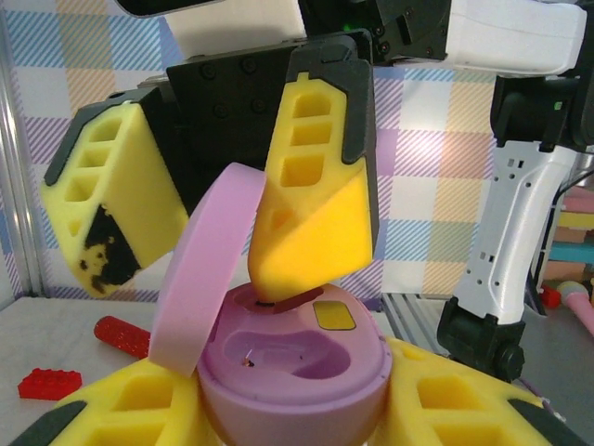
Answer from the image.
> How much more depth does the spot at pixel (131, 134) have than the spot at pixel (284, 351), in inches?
Estimated 1.4 in.
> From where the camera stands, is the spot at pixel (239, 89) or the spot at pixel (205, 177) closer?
It looks like the spot at pixel (239, 89) is nearer.
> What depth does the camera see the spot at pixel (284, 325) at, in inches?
3.3 in.
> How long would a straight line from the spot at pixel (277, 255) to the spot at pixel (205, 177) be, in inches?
My estimate is 3.7 in.
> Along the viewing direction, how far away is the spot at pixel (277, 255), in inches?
That's 3.1 in.
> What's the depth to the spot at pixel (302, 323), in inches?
That's 3.3 in.
